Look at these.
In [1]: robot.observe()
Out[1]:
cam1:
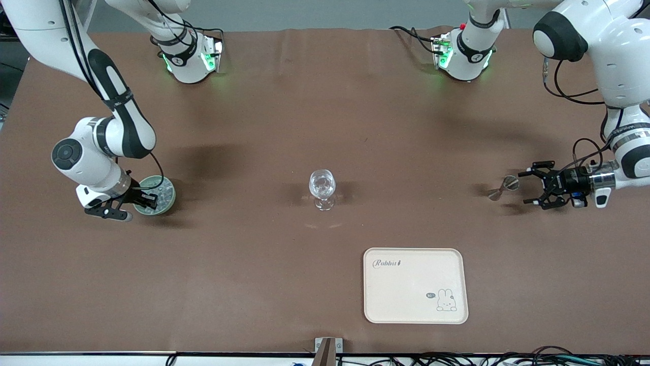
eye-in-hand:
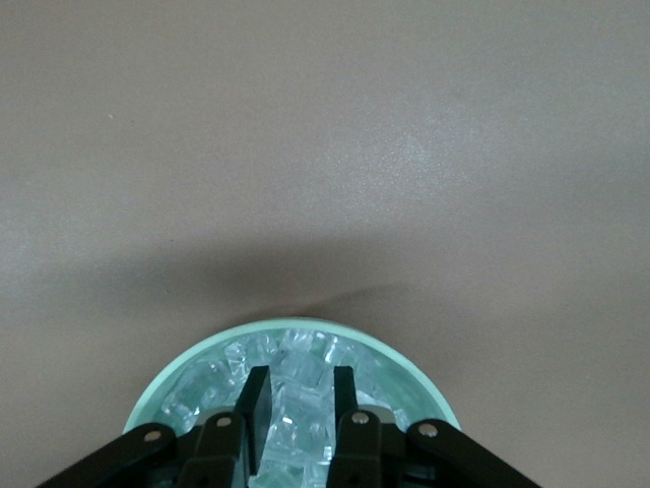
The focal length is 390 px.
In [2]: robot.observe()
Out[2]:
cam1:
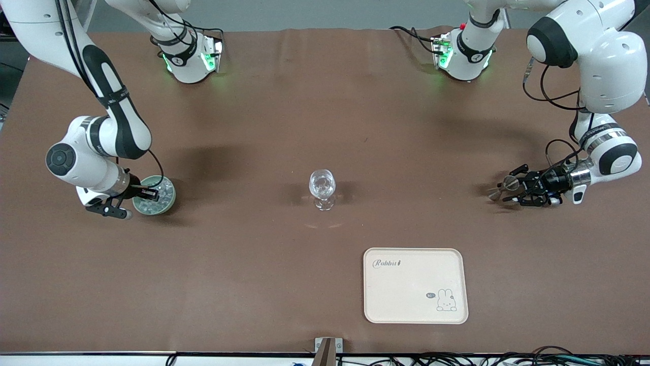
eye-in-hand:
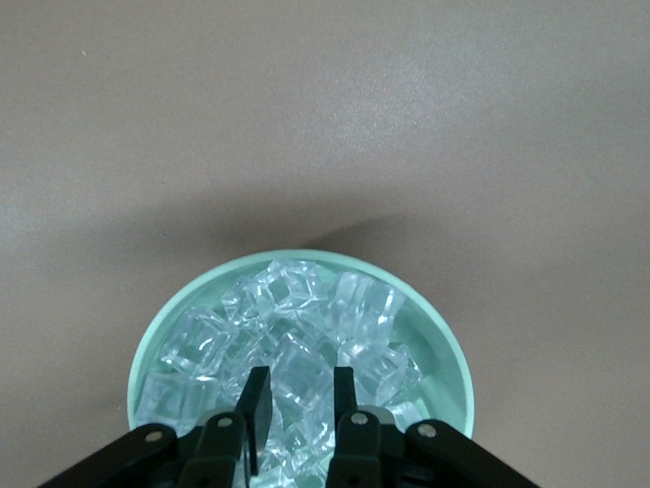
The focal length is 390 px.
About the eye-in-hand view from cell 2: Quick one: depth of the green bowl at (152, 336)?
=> The green bowl at (152, 336) sits about 6.0 in away.
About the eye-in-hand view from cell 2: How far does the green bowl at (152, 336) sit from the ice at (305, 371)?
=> Approximately 2.5 in.
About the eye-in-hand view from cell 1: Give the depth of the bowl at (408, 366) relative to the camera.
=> I'd estimate 6.2 in.
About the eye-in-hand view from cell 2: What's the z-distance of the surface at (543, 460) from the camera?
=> Its depth is about 8.3 in.
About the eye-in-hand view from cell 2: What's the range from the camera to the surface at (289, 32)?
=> It's 6.8 in away.
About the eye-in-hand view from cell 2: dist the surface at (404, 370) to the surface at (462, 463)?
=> Close to 2.9 in.
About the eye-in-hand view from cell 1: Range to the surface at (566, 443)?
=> The surface at (566, 443) sits about 7.7 in away.
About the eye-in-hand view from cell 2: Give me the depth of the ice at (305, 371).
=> Close to 6.6 in.
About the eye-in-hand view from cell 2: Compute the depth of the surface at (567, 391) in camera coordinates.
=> Approximately 7.9 in.
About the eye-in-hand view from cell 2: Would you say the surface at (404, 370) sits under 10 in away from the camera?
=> yes
